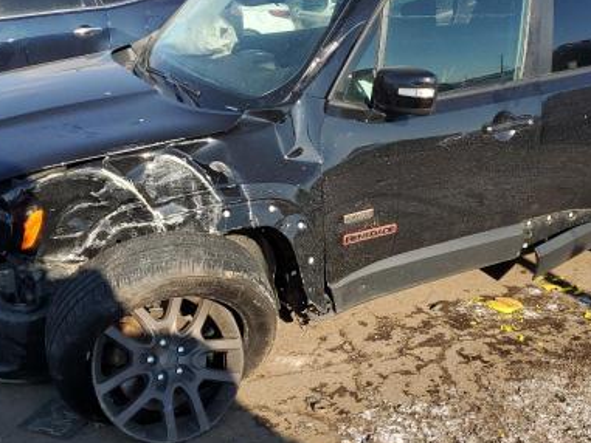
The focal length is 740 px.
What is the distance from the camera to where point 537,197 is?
3.76 meters

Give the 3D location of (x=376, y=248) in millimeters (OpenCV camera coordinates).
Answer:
(367, 122, 3346)

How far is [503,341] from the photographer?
3.74 m

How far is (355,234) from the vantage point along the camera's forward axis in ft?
10.7

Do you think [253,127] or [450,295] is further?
[450,295]

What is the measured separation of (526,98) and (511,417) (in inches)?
59.5

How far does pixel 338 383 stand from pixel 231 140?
124 centimetres

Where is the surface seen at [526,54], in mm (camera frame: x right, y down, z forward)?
(1139, -822, 3544)

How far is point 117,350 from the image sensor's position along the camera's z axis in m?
3.07

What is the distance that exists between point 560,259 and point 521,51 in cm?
115

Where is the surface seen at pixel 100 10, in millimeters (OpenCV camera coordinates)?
(-1788, -1946, 6854)

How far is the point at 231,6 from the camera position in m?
3.80

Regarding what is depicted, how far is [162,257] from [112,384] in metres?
0.56

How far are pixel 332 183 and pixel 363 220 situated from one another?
0.25 meters

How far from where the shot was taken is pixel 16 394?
338 centimetres

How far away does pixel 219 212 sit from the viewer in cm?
296

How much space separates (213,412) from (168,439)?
0.69 feet

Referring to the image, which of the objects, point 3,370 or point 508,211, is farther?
point 508,211

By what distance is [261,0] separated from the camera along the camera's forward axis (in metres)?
3.67

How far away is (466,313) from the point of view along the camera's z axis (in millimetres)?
4020

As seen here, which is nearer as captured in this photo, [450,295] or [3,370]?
[3,370]

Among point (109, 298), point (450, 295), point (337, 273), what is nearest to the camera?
point (109, 298)

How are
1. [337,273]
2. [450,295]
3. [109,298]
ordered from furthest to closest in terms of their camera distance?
[450,295], [337,273], [109,298]
